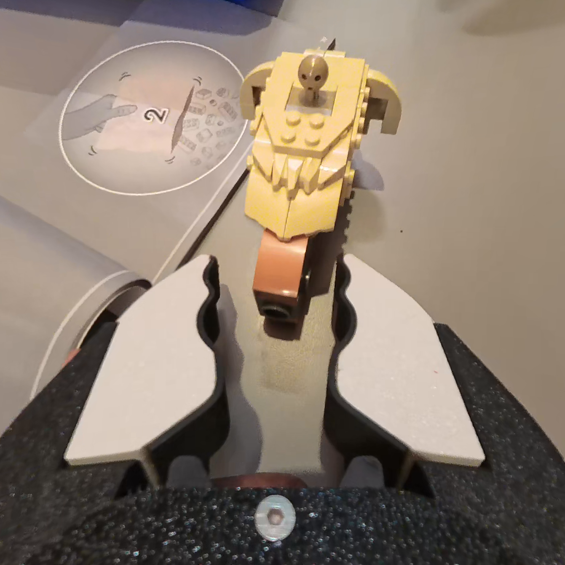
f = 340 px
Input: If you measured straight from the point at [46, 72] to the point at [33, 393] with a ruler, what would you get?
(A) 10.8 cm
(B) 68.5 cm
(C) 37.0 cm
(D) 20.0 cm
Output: (D) 20.0 cm
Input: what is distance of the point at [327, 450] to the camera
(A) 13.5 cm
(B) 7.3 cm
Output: (A) 13.5 cm
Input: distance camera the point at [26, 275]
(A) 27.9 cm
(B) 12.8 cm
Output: (B) 12.8 cm
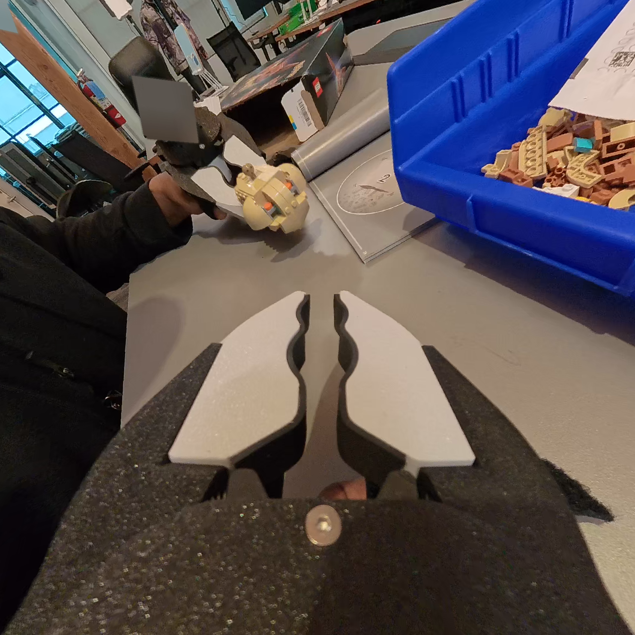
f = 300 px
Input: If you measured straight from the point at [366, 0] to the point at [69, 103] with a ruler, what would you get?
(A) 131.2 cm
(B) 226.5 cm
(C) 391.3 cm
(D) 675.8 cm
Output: (B) 226.5 cm
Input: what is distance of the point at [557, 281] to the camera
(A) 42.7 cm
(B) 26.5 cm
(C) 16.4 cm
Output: (C) 16.4 cm
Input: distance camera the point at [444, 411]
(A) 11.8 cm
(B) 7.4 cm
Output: (B) 7.4 cm
